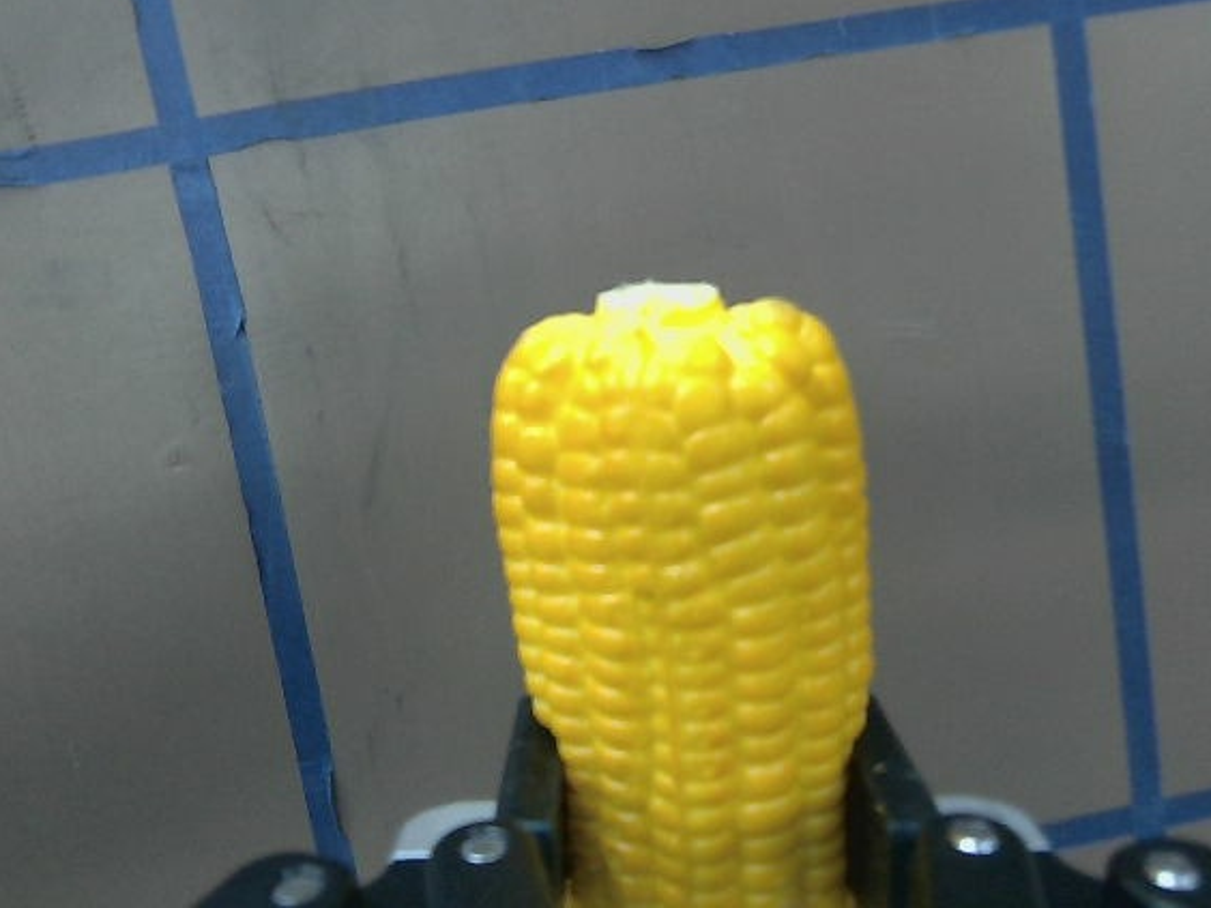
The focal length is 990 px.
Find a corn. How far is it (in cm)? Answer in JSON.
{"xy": [681, 509], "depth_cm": 11.3}
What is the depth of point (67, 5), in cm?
25.4
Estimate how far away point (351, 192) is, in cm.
26.3
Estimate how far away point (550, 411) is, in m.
0.118
